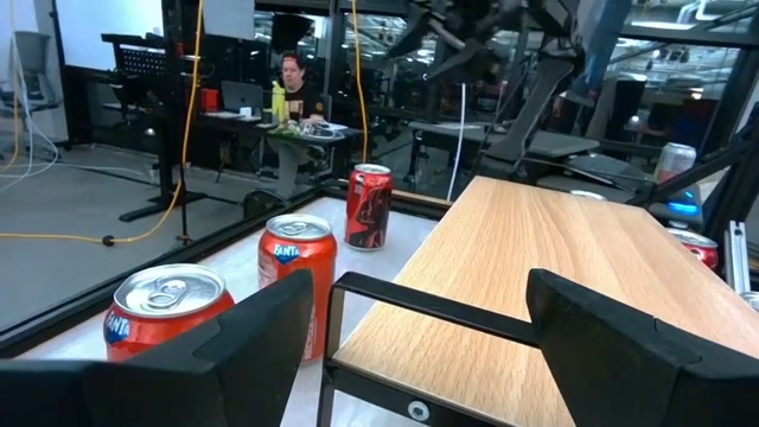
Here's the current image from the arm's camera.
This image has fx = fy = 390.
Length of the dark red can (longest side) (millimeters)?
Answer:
125
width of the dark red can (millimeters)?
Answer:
65
